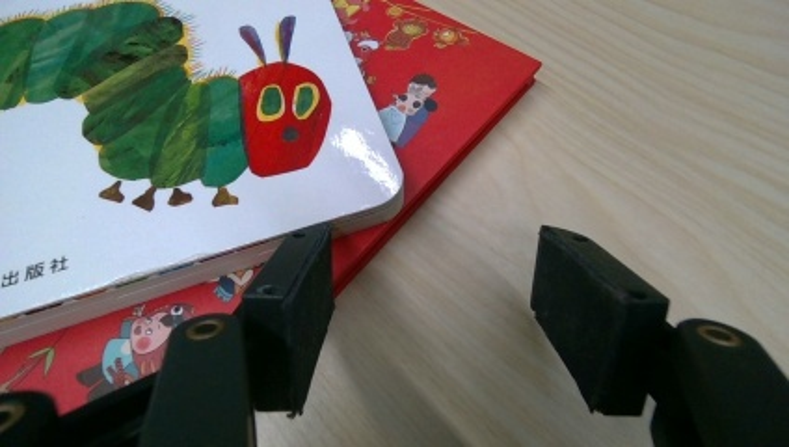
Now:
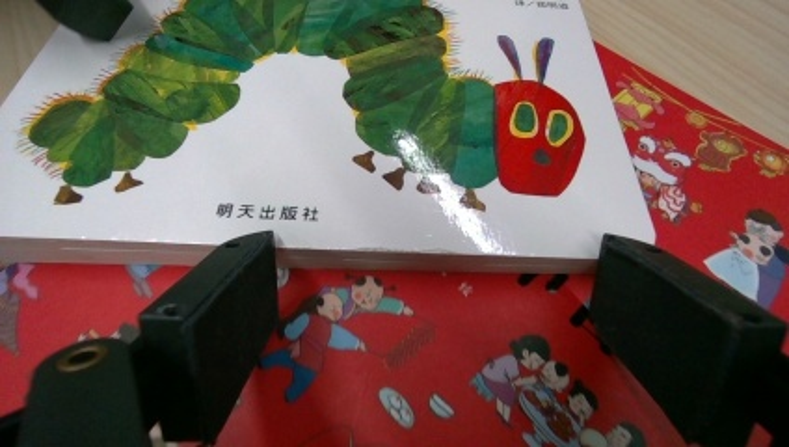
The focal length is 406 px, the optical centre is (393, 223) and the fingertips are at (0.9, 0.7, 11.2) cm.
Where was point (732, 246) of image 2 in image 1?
[390, 105]
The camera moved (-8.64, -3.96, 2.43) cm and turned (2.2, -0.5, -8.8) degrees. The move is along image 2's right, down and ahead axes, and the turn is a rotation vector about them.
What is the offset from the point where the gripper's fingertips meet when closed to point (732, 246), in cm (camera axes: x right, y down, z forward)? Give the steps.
Same point in image 1: (390, 105)
Lens distortion: small
Without the rotation = (390, 105) rotated by (-2.2, 0.5, 8.8) degrees = (410, 123)
Parallax in x = 410 − 732 = -322 px
Pixels from centre = 410 − 393 = 17 px
Depth = (focal length × move right − pixels from centre × move ahead) / parallax = (406 × (-8.64) − 17 × 2.43) / (-322) = (-3507.84 − 41.31) / (-322) = -3549.15 / (-322) = 11.0 cm
Right of the camera = (x − centre x) × depth / focal length = (732 − 393) × 11.0 / 406 = 9.2 cm
Down from the camera = (y − centre y) × depth / focal length = (246 − 223) × 11.0 / 406 = 0.6 cm
From the fingertips = (right, down, depth) − fingertips = (9.2, 0.6, 11.0) − (0.9, 0.7, 11.2) = (8.3, -0.1, -0.2) cm
Would closing now pinch that exact spot? no
